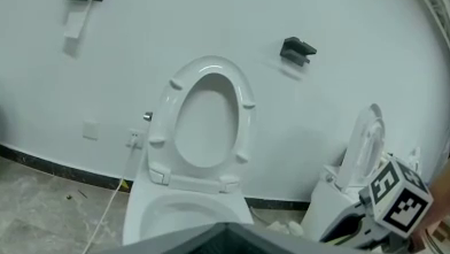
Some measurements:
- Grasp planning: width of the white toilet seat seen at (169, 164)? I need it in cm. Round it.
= 33
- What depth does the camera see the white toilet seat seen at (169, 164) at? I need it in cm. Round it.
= 54
